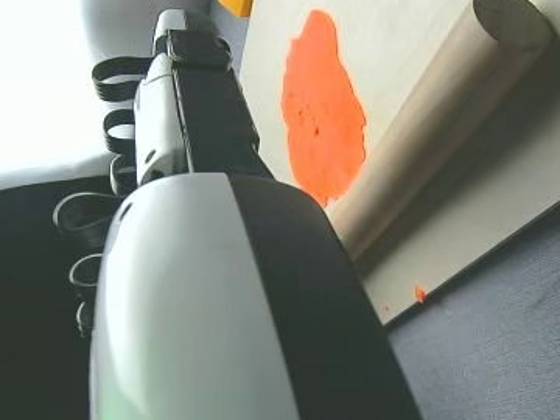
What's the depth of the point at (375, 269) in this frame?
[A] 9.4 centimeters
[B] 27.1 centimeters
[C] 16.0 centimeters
[B] 27.1 centimeters
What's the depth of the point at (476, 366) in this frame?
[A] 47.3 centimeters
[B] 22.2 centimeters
[B] 22.2 centimeters
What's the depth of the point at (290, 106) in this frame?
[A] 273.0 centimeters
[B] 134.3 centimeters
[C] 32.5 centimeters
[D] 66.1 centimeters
[C] 32.5 centimeters
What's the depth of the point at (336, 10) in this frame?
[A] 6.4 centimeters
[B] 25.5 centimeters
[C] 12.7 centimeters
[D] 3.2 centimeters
[B] 25.5 centimeters
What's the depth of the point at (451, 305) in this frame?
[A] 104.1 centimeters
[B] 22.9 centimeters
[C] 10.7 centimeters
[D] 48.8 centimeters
[B] 22.9 centimeters
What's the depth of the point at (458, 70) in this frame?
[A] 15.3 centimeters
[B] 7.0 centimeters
[A] 15.3 centimeters
